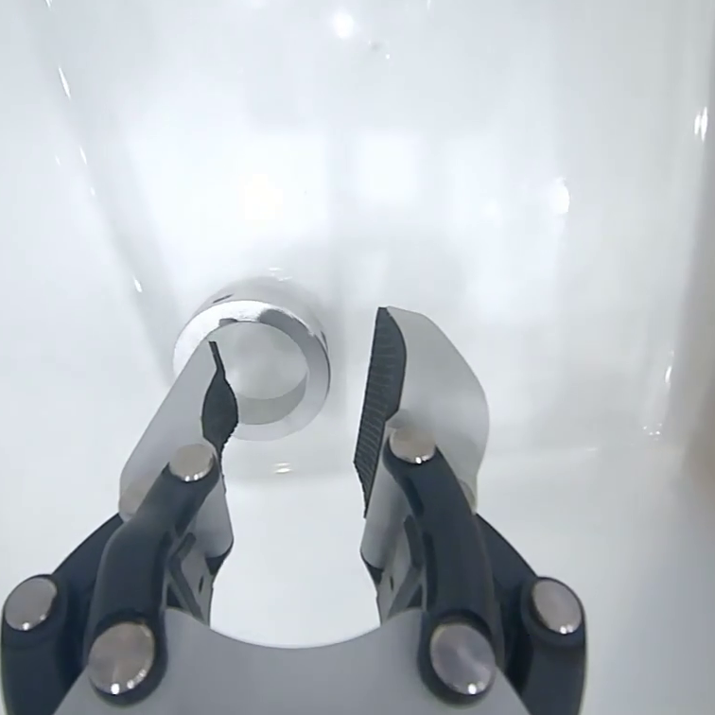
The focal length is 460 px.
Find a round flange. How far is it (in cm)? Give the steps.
Location: (267, 330)
Edges: (209, 301), (315, 415)
Apparent span = √((315 - 209)² + (415 - 301)²) = 156 px
Real span ≈ 5.0 cm
Depth = focal length · real span / apparent span = 460 · 5.0 / 156 = 14.7 cm
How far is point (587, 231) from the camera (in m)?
0.134
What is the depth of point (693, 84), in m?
0.117
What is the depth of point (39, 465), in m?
0.177
